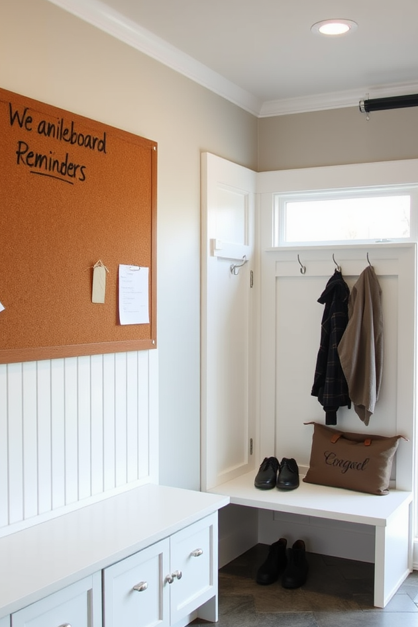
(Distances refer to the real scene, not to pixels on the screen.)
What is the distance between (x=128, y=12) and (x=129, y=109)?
0.37 metres

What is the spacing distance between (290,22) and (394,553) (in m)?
2.39

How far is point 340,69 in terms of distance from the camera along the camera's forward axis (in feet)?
11.3

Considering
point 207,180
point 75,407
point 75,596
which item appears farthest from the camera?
point 207,180

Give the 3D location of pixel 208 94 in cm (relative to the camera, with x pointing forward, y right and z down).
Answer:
(357, 0, -108)

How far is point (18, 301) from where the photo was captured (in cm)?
239

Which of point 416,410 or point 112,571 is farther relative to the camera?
point 416,410

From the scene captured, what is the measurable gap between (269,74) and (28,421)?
6.90ft

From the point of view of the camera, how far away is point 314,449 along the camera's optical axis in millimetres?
3747

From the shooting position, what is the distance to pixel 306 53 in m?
3.25

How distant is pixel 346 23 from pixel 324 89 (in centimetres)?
87

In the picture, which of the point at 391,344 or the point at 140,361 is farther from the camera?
the point at 391,344

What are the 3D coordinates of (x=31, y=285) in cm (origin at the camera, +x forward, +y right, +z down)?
(244, -60, -9)

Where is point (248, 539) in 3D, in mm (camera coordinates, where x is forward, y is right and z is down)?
(3996, 222, 1266)

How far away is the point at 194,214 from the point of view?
3448mm

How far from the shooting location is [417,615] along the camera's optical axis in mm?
3124

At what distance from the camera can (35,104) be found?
2466 millimetres

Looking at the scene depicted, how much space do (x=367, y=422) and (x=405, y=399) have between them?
0.72ft

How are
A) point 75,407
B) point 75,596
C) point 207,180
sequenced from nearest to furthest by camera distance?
point 75,596 → point 75,407 → point 207,180

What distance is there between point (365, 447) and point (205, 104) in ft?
6.16

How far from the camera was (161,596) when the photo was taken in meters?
2.61

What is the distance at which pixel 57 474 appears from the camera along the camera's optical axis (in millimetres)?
2585

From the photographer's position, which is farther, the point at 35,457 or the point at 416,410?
the point at 416,410
